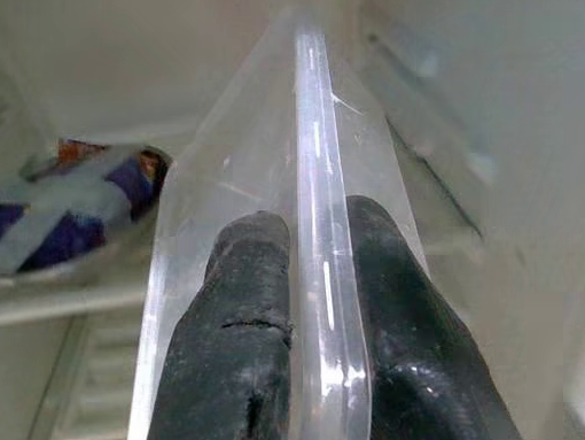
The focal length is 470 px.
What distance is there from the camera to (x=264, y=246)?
73 mm

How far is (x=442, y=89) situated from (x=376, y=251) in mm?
245

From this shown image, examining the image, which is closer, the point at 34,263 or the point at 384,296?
the point at 384,296

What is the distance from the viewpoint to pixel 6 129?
411 mm

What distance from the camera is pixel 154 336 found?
6.31 inches

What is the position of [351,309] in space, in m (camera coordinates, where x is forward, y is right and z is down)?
(0.067, 0.008, 0.013)

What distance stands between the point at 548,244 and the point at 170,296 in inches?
6.67

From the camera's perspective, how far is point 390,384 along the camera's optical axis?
58mm

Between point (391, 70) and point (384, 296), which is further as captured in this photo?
point (391, 70)

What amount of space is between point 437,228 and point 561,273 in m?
0.091

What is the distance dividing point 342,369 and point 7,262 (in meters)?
0.283

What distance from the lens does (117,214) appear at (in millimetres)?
306

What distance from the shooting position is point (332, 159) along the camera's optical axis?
0.282 feet

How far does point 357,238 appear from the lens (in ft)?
0.246

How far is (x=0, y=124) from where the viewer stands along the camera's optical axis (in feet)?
1.329

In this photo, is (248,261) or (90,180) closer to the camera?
(248,261)

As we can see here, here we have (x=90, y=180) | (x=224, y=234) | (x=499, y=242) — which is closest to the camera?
(x=224, y=234)

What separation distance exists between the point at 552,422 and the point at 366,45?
1.045 feet

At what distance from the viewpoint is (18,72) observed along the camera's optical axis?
42.9cm

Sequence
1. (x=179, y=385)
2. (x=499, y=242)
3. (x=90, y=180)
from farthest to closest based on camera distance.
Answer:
(x=90, y=180)
(x=499, y=242)
(x=179, y=385)

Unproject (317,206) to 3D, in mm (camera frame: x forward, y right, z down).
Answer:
(81, 4, -3)

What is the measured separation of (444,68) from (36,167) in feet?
1.062

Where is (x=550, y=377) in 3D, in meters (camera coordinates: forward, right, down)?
(0.238, 0.127, 0.078)
